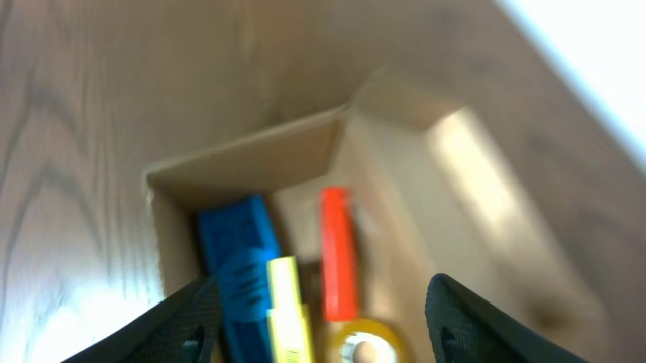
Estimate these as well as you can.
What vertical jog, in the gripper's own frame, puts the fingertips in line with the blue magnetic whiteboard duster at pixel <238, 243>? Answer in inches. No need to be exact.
3 down
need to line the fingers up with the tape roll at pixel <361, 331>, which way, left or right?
right
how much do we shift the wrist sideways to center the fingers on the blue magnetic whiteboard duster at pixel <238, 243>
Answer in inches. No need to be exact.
3 left
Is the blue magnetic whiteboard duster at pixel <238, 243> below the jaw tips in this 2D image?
no
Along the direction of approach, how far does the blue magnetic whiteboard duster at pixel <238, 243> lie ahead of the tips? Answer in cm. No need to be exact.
15
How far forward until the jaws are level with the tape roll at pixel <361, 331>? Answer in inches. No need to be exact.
4
